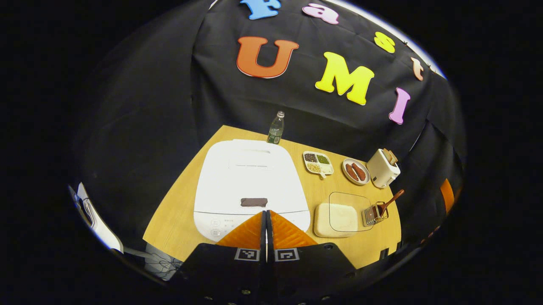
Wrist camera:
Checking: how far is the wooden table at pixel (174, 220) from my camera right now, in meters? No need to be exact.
About 0.27 m from the camera.
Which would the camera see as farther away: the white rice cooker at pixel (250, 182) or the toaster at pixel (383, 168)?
The toaster, by depth.
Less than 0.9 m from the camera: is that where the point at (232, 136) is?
Yes
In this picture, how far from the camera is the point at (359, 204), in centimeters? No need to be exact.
It's roughly 39 cm from the lens.
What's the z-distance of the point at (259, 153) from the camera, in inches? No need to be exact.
13 in from the camera.
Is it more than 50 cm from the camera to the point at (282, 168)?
No
